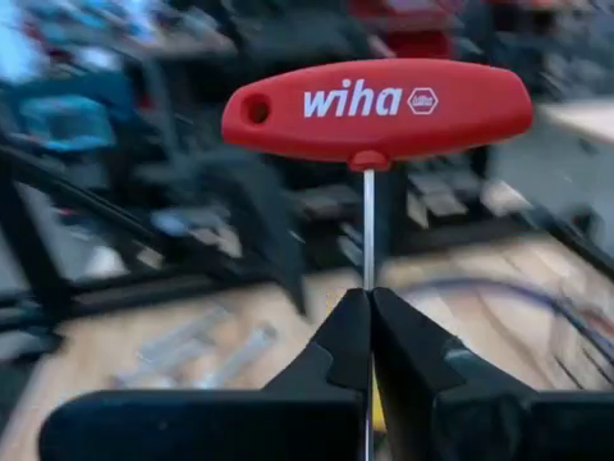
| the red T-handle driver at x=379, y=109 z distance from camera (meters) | 0.10 |
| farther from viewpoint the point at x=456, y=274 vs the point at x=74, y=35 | point at x=74, y=35 |
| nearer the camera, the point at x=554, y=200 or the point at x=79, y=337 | point at x=79, y=337 |
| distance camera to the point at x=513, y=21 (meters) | 3.36 |
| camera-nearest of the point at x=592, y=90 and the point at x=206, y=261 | point at x=206, y=261 |
